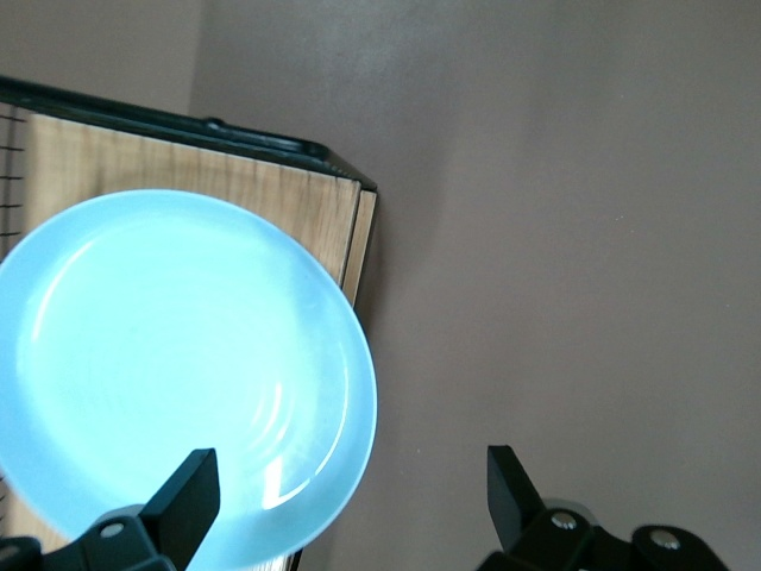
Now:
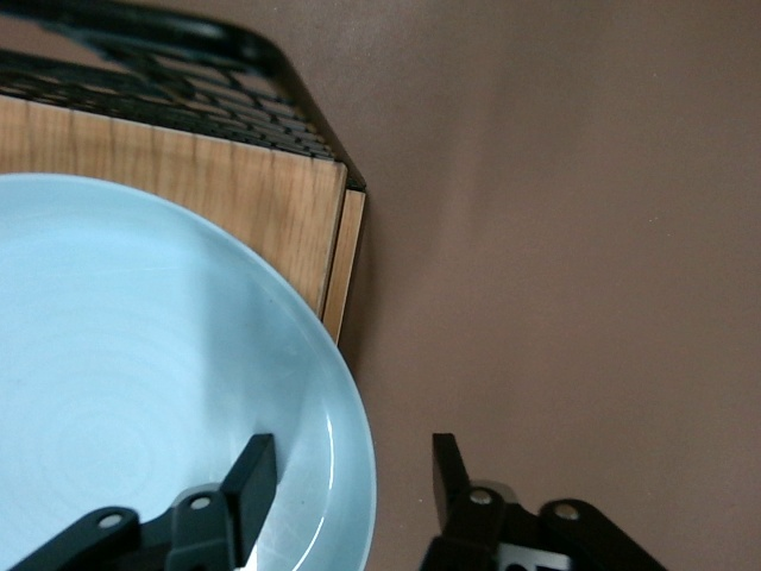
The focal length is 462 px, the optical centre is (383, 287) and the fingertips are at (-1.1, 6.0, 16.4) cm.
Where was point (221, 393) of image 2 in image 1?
[271, 342]
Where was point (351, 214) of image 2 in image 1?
[364, 211]
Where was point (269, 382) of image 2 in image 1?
[304, 333]
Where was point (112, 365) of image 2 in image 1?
[195, 321]
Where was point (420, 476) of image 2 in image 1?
[420, 431]
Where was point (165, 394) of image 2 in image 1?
[231, 341]
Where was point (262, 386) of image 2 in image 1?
[299, 336]
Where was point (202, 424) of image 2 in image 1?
[256, 363]
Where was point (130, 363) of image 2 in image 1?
[207, 319]
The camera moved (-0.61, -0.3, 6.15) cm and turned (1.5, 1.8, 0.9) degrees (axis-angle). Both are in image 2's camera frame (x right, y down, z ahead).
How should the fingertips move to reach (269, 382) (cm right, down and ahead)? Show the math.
In image 1: (304, 333)
Lens distortion: small
Without the rotation = (304, 333) rotated by (-1.5, -1.8, -0.9) degrees = (290, 347)
Disparity in y = 347 − 382 = -35 px
Pixels from centre = 347 − 287 = 60 px
Depth = (focal length × move down − pixels from centre × move ahead) / disparity = (462 × (-0.3) − 60 × 6.15) / (-35) = (-138.6 − 369) / (-35) = -507.6 / (-35) = 14.5 cm
Right of the camera = (x − centre x) × depth / focal length = (269 − 383) × 14.5 / 462 = -3.6 cm
Down from the camera = (y − centre y) × depth / focal length = (382 − 287) × 14.5 / 462 = 3.0 cm
Offset = (right, down, depth) − fingertips = (-3.6, 3.0, 14.5) − (-1.1, 6.0, 16.4) = (-2.5, -3.0, -1.9) cm
Between the fingers? no
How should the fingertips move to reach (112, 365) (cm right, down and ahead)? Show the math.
In image 1: (195, 321)
Lens distortion: small
Without the rotation = (195, 321) rotated by (-1.5, -1.8, -0.9) degrees = (178, 337)
Disparity in x = 178 − 112 = 66 px
Pixels from centre = 178 − 383 = -205 px
Depth = (focal length × move right − pixels from centre × move ahead) / disparity = (462 × (-0.61) − (-205) × 6.15) / 66 = (-281.82 − (-1260.75)) / 66 = 978.93 / 66 = 14.8 cm
Right of the camera = (x − centre x) × depth / focal length = (112 − 383) × 14.8 / 462 = -8.7 cm
Down from the camera = (y − centre y) × depth / focal length = (365 − 287) × 14.8 / 462 = 2.5 cm
Offset = (right, down, depth) − fingertips = (-8.7, 2.5, 14.8) − (-1.1, 6.0, 16.4) = (-7.6, -3.5, -1.6) cm
Between the fingers? no
